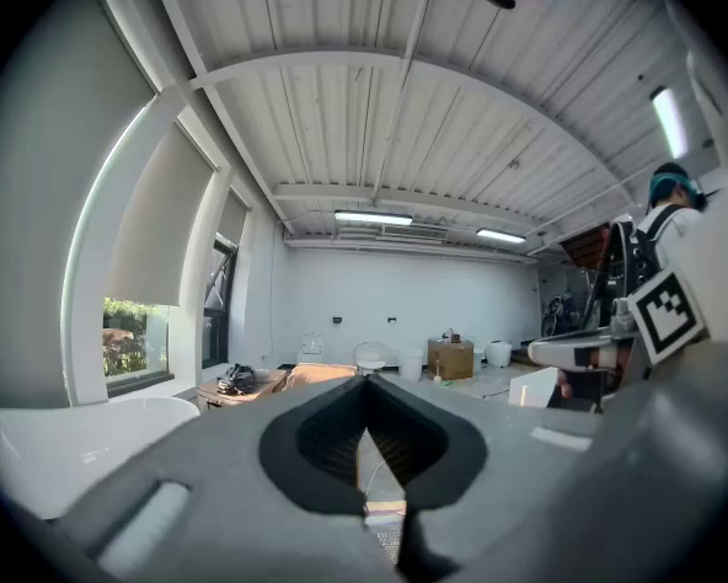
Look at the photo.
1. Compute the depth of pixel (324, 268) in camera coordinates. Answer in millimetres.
3817 mm
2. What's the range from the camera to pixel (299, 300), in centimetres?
368.0 cm
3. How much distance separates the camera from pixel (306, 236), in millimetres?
3816 mm
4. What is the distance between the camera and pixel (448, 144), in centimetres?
153.7 cm
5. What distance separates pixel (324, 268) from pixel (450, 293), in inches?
112.2 in
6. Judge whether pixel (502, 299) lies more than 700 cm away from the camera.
no
